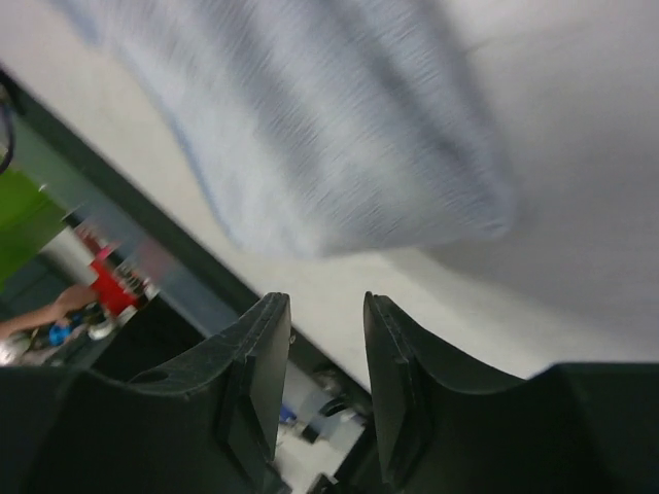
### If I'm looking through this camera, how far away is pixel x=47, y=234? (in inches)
49.3 in from the camera.

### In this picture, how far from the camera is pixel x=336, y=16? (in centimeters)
10.5 cm from the camera.

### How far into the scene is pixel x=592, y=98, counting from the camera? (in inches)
Pixel x=592, y=98 sits about 3.2 in away.

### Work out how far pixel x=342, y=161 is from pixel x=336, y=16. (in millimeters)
Estimated: 51 mm.

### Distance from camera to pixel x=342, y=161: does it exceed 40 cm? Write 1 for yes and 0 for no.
0

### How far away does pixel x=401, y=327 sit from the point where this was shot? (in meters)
It's about 0.103 m away.

